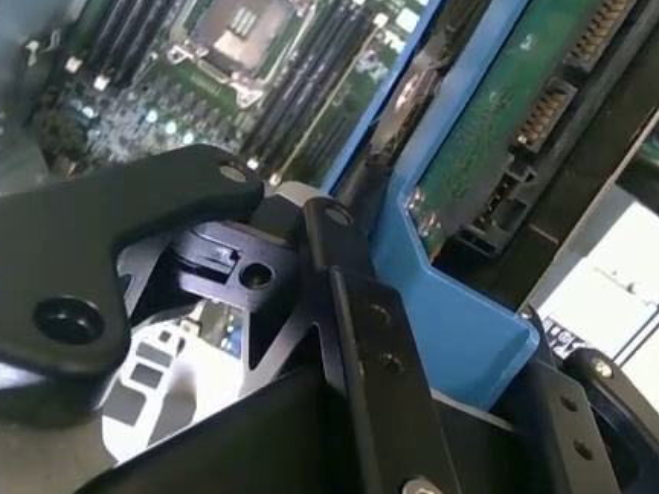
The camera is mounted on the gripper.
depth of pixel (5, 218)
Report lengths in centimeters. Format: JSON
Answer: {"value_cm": 8.0}
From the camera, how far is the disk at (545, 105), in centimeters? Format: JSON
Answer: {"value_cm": 11.2}
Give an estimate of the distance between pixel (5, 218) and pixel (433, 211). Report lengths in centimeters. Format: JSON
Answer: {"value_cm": 7.9}
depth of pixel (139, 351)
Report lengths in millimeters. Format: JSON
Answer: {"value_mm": 541}
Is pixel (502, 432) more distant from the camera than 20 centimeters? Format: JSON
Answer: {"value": false}
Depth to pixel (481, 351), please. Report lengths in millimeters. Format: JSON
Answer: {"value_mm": 112}
